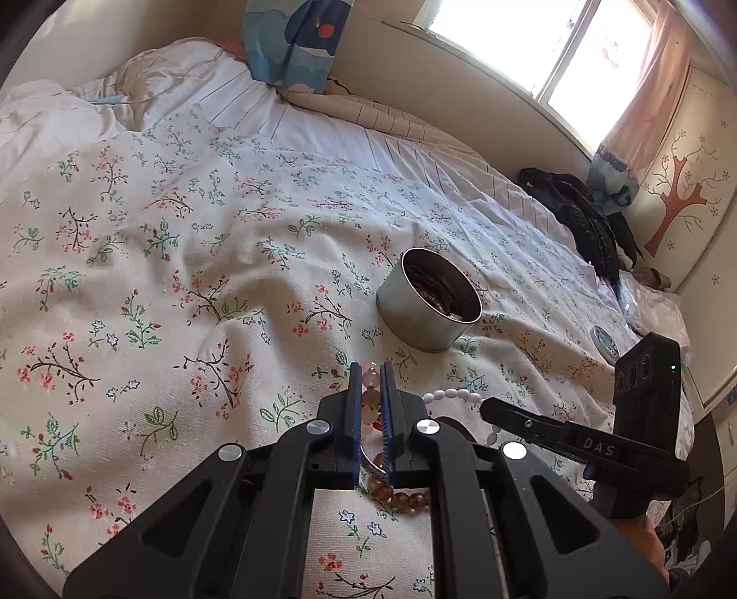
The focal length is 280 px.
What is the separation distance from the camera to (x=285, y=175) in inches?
15.18

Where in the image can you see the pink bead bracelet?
[371, 381]

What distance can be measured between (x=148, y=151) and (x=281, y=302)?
32.6 cm

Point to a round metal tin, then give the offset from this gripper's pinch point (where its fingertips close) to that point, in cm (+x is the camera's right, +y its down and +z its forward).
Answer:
(427, 306), offset (5.2, -2.9, 10.6)

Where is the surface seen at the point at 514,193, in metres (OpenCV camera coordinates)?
(0.480, -0.343, 0.782)

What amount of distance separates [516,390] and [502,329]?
3.16 inches

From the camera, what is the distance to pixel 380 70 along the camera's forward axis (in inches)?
31.20

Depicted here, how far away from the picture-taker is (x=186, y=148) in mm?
354

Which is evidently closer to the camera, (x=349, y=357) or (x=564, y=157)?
(x=349, y=357)

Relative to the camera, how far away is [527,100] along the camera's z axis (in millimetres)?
850

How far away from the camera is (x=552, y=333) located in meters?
0.320

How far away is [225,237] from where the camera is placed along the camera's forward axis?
9.78 inches

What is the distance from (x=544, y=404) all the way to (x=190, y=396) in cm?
33.8

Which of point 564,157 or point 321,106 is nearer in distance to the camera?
point 321,106

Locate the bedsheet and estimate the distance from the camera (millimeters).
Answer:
(185,277), 217 millimeters

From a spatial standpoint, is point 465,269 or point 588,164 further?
point 588,164

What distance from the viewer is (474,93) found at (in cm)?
85.2

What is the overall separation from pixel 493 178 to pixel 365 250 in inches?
27.46

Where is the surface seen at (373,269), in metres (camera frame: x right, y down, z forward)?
(0.008, -0.034, 0.310)

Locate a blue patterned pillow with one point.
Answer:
[294, 47]

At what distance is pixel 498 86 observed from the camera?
0.823 m
